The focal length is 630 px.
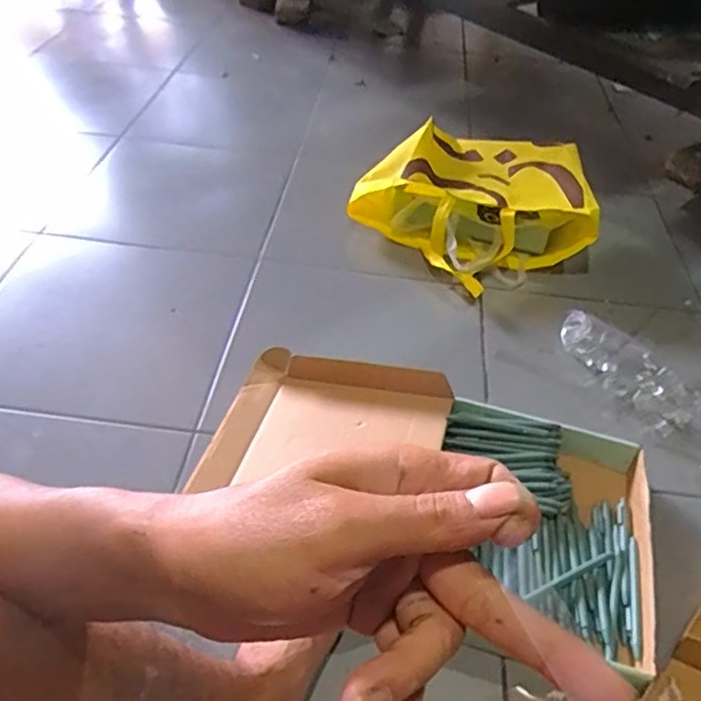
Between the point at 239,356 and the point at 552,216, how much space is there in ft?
2.021

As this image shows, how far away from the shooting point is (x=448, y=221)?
3.626 feet

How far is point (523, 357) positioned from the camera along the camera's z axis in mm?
1010

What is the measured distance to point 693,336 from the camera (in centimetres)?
107.0

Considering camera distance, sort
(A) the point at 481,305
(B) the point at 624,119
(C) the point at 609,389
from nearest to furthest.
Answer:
(C) the point at 609,389 → (A) the point at 481,305 → (B) the point at 624,119

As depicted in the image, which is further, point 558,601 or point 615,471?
point 615,471

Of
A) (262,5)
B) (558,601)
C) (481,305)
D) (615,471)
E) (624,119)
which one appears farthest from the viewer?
(262,5)

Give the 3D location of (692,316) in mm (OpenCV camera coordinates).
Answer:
(602, -61, 1114)

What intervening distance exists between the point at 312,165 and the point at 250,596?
131.9 centimetres

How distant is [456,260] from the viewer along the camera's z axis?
3.689 ft

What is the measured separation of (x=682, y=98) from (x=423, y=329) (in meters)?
0.752

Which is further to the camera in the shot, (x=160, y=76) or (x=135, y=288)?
(x=160, y=76)

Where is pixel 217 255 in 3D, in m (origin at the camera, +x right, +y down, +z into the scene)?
(-0.240, -0.172, 1.146)

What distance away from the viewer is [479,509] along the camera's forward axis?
211mm

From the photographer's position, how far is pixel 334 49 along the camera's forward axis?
187.4 centimetres

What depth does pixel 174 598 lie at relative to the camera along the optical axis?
0.225 metres

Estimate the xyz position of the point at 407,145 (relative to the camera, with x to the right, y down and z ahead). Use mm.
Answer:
(117, -421, 1299)

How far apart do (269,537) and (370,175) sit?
44.77 inches

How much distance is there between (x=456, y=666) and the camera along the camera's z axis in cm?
65.7

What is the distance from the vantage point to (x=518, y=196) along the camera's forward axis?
1.191 metres

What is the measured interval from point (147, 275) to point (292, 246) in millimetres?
269

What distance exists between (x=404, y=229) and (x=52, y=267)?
2.071ft

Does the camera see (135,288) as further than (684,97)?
No
